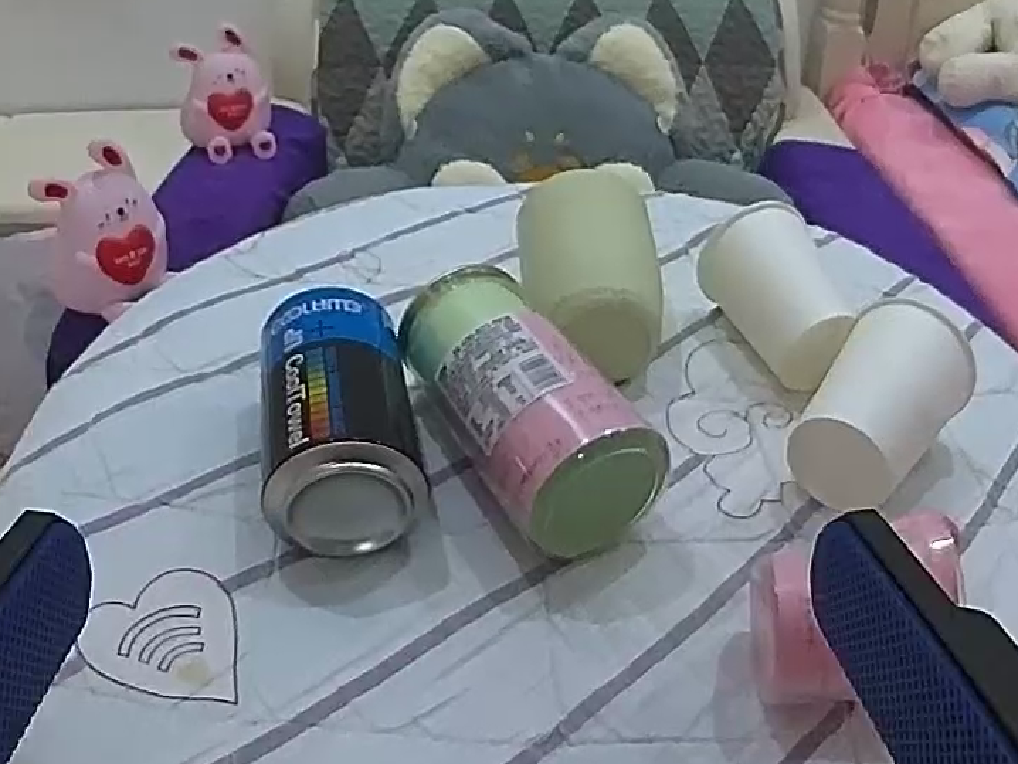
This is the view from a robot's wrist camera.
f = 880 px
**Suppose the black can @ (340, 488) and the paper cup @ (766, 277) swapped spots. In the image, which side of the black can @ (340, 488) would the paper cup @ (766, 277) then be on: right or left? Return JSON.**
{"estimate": "left"}

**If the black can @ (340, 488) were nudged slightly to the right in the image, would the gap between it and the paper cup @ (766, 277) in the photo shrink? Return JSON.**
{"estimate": "yes"}

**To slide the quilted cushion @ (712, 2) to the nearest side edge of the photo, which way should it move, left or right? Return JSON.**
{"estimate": "right"}

